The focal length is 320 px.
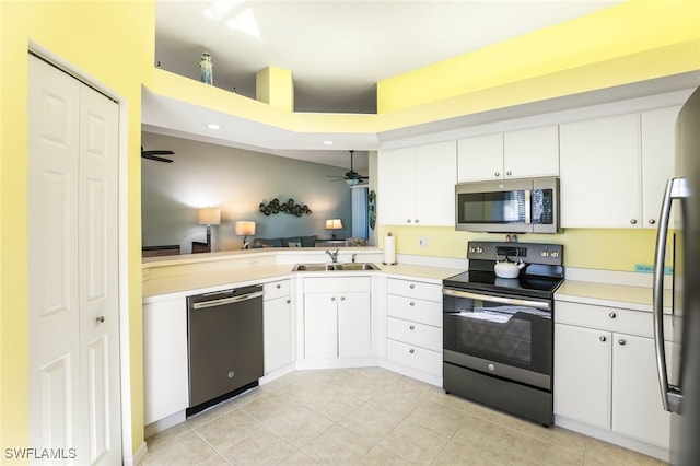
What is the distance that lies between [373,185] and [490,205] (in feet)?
6.78

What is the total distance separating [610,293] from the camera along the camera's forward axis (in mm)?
2086

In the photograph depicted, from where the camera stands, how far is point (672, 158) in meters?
2.02

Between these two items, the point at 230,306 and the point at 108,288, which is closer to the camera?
the point at 108,288

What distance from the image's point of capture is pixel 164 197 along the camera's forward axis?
514cm

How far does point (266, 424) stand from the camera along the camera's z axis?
7.20 ft

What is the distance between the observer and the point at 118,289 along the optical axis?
1.76 meters

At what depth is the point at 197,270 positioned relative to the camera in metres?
2.93

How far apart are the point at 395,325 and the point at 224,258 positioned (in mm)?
1776

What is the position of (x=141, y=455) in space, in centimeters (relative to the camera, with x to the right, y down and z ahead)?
(-123, 131, 187)

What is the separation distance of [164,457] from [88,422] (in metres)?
0.58

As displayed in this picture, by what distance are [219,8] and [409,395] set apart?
10.4 ft

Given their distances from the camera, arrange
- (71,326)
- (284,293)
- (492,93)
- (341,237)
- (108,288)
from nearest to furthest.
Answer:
(71,326) < (108,288) < (492,93) < (284,293) < (341,237)

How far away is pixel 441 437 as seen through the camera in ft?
6.75

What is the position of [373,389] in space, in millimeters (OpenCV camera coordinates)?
(196, 1310, 2643)

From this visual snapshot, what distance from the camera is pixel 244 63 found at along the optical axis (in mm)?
2908

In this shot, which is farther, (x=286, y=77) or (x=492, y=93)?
(x=286, y=77)

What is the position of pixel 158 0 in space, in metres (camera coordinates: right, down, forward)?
(-1.25, -1.51, 2.06)

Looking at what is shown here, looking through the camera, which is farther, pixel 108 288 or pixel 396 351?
pixel 396 351

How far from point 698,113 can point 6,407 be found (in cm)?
219

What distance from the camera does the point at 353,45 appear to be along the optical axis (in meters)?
2.62

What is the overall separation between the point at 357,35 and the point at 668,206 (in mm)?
2299

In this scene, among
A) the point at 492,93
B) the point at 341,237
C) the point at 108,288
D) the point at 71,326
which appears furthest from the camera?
the point at 341,237
